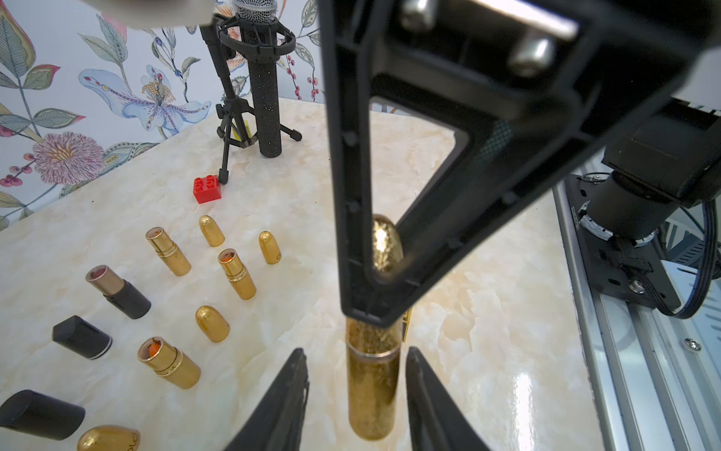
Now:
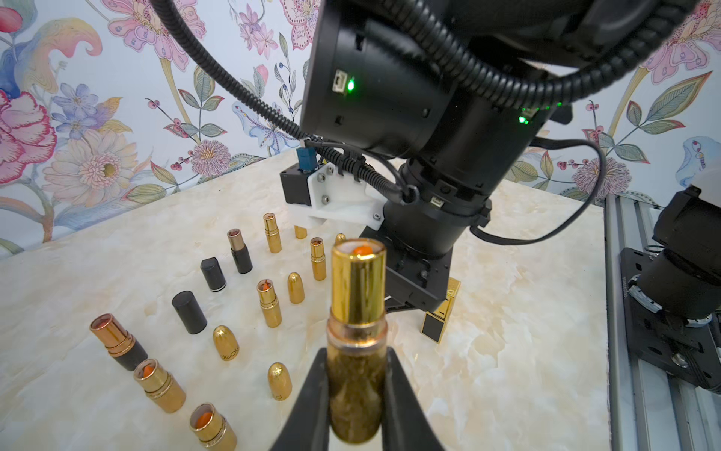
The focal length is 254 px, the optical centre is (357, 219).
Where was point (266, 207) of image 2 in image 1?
[164, 212]
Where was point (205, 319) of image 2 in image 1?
[80, 410]
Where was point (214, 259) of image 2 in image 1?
[75, 320]
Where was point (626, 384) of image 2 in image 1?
[594, 325]
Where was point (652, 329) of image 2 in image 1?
[608, 259]
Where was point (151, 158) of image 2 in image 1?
out of view
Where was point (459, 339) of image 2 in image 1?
[426, 328]
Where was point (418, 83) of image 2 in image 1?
moved
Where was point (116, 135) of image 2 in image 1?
out of view
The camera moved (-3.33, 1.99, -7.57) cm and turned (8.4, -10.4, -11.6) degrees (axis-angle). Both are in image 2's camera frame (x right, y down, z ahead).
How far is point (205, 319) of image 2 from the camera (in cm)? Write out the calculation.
Same point in image 1: (80, 410)
Lens distortion: small, but non-square pixels can throw off triangulation
Depth ≈ 29.8 cm
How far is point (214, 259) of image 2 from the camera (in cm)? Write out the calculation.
Same point in image 1: (75, 320)
Lens distortion: small
Without the rotation = (75, 320) rotated by (-8.4, 10.4, 11.6) degrees = (136, 295)
Shift in x = 136 - 214 = -78 px
Pixels from centre = 136 - 357 = -221 px
Depth = (focal length * move right - pixels from centre * move ahead) / shift = (254 * (-3.33) - (-221) * (-7.57)) / (-78) = (-845.82 - 1672.97) / (-78) = -2518.79 / (-78) = 32.3 cm
